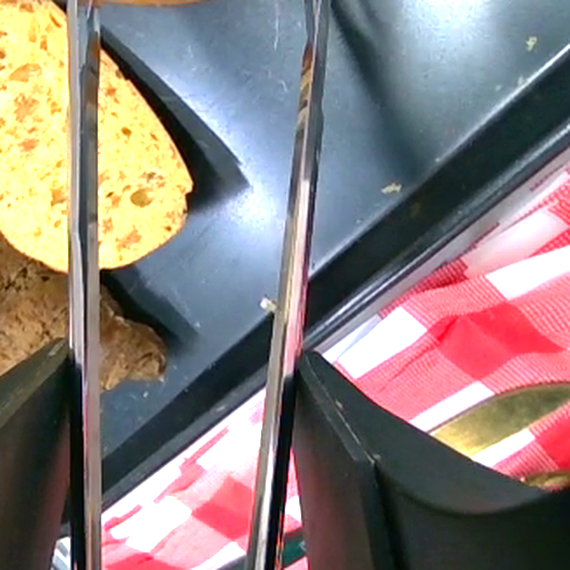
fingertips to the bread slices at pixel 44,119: 10.8 centimetres
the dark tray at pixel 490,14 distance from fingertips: 12.4 centimetres
